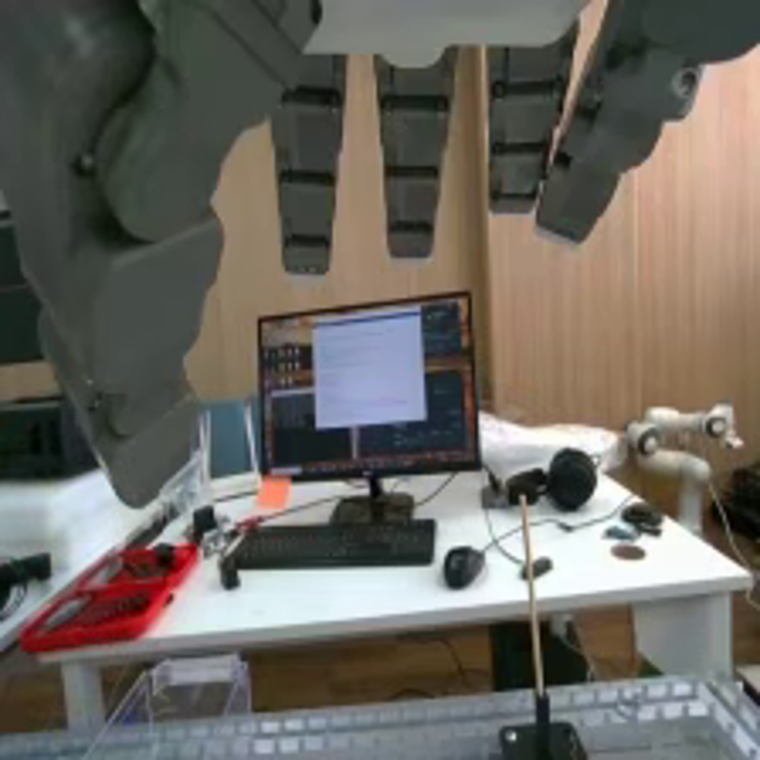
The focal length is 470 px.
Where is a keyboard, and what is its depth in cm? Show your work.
Location: (385, 544)
Endpoints: (235, 548), (432, 542)
Size in the image = √((432 - 235)² + (548 - 542)²) = 197 px
Physical size ≈ 42.3 cm
Depth = focal length · physical size / size in the image = 470 · 42.3 / 197 = 100.9 cm
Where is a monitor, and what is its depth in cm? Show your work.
Location: (374, 391)
Endpoints: (261, 419), (477, 398)
Size in the image = √((477 - 261)² + (419 - 398)²) = 217 px
Physical size ≈ 53.0 cm
Depth = focal length · physical size / size in the image = 470 · 53.0 / 217 = 114.8 cm
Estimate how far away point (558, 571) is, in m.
0.820
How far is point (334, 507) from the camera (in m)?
1.196
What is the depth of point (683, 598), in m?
0.765
